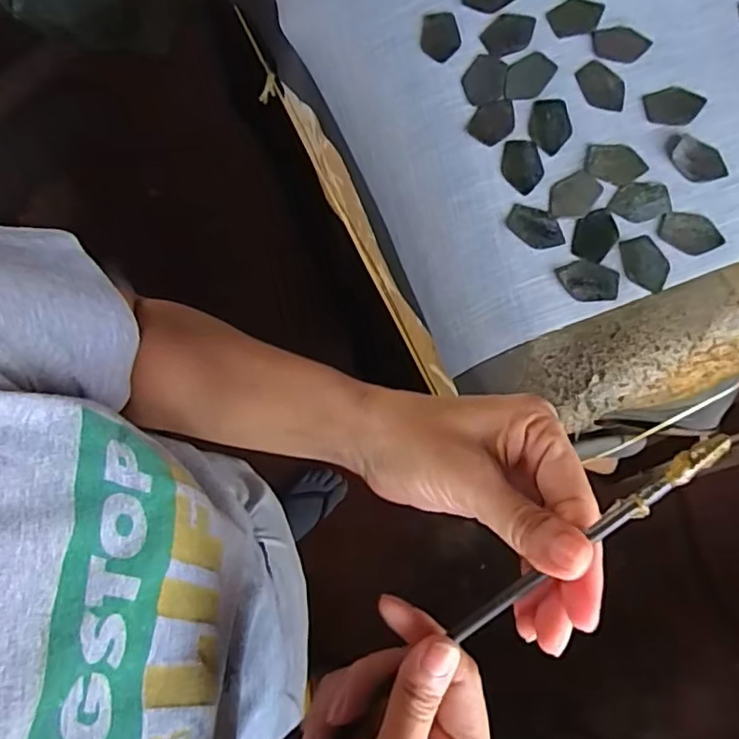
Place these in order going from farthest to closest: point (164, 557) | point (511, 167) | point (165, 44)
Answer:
point (165, 44) > point (511, 167) > point (164, 557)

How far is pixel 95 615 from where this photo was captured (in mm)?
240

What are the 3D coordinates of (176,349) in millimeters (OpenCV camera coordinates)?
(-116, -12, 358)

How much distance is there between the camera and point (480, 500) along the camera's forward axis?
9.11 inches

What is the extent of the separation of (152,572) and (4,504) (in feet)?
0.237

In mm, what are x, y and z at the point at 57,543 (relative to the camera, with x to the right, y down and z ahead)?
(-122, 68, 233)

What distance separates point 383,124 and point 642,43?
0.260m

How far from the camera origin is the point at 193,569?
290 millimetres

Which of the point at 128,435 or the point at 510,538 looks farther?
the point at 128,435

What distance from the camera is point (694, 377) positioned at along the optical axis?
55.9 cm

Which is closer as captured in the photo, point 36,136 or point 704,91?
point 704,91

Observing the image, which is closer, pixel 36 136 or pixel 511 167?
pixel 511 167

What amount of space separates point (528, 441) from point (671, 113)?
0.476 meters

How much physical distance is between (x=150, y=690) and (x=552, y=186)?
1.683ft

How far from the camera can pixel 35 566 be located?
224 millimetres

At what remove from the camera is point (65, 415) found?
0.253 metres

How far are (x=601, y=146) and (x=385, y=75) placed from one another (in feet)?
0.750

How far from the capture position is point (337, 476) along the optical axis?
1.335m

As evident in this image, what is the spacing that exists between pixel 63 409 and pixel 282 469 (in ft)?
3.627

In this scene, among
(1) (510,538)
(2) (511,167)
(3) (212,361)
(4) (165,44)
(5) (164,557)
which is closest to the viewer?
(1) (510,538)

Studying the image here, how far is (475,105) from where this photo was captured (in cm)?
58.5

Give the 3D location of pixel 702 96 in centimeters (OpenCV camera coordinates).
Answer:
(31.8, -26.1, 57.2)

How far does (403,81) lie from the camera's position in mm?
607
